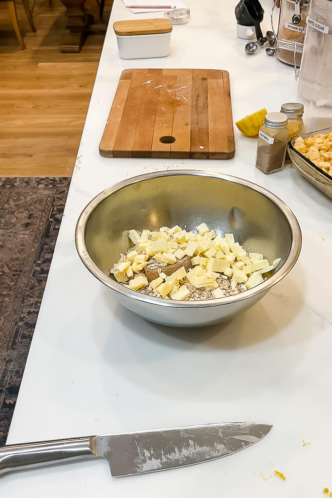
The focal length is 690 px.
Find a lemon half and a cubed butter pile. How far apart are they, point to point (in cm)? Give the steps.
Lemon half: at (252, 123), depth ≈ 131.2 cm
Cubed butter pile: at (201, 257), depth ≈ 101.8 cm
Offset in the image plane ≈ 27.5 cm
Depth offset = 131.2 - 101.8 = 29.4 cm
Total distance = sqrt(offset in the image plane^2 + depth offset^2) = sqrt(27.5^2 + 29.4^2) = 40.3 cm
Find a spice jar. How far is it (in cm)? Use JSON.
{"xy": [272, 143], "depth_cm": 120.4}
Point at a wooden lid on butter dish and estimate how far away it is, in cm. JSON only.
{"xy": [142, 27], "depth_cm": 160.8}
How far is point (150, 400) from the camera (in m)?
0.924
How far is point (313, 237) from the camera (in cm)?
112.6
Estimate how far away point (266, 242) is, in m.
1.050
